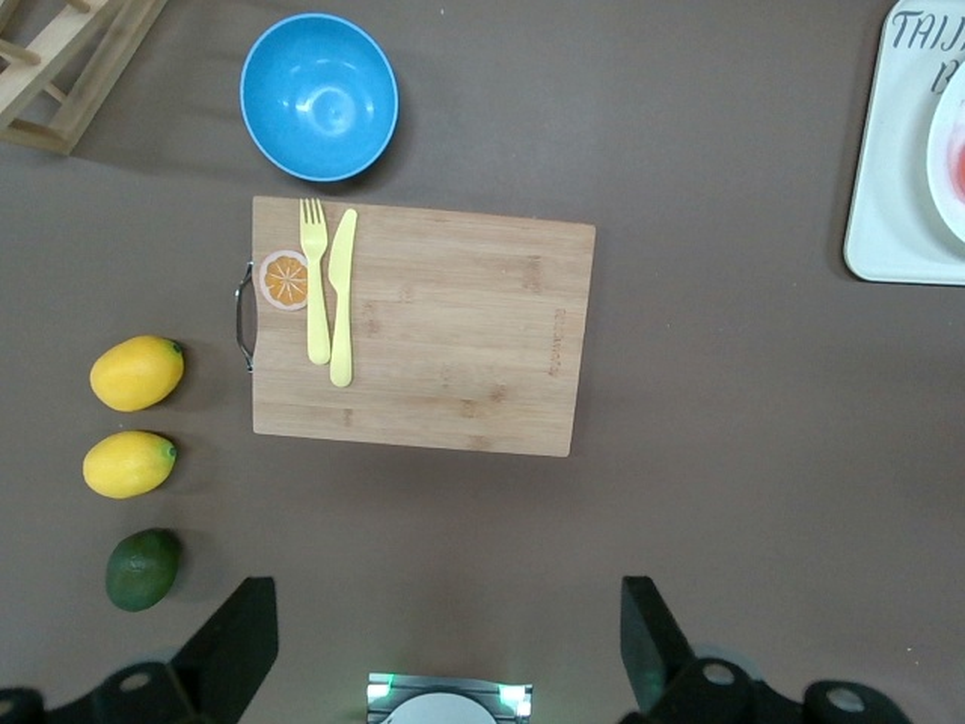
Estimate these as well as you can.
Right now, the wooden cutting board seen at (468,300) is 43 cm from the gripper tips.
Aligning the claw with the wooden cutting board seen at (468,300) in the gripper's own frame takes 1 cm left and 9 cm up.
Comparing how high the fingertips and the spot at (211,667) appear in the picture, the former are higher.
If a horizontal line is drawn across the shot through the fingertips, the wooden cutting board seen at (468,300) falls above it.
